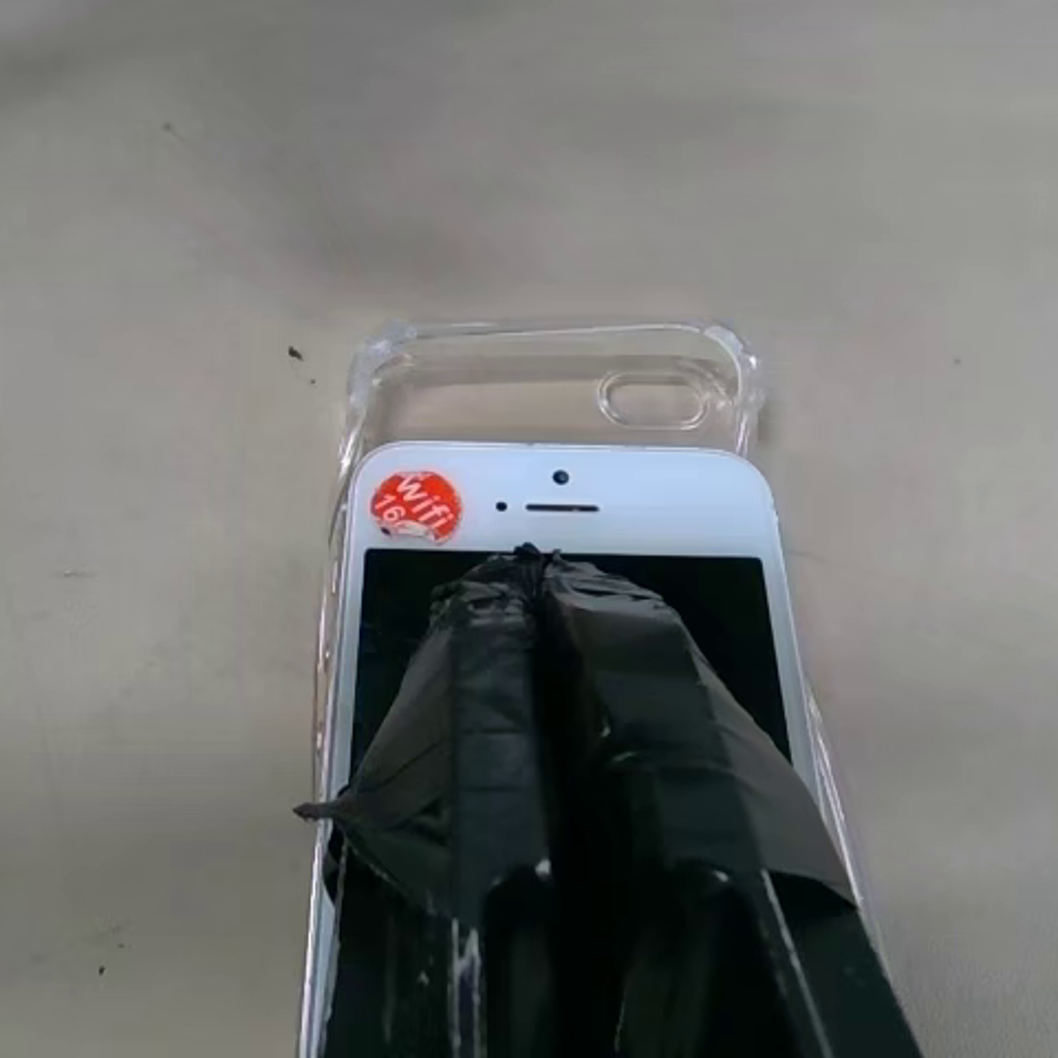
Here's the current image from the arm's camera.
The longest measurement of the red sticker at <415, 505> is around 0.5 inches.
